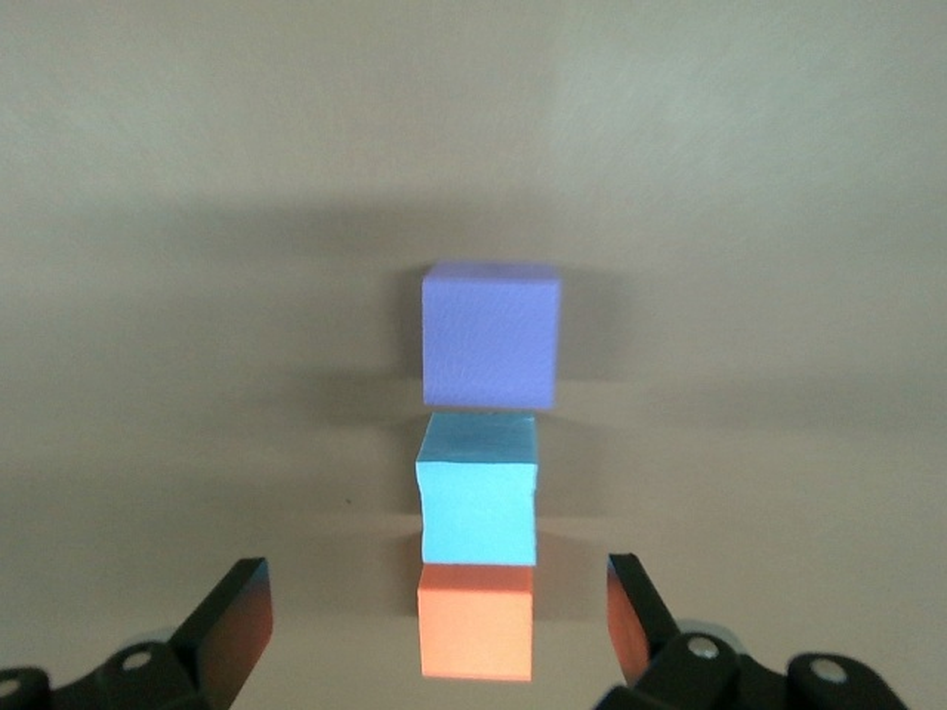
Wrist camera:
How far do the arm's fingertips sit from the purple block near (491, 335)?
[a] 4.3 in
[b] 2.8 in
a
What's the lateral misalignment of the orange block near (477, 621) relative to the jaws? Report lengths in inches.
0.5 in to the right
Under 2 in from my fingertips to the blue block near (477, 508)?
[a] No
[b] Yes
a
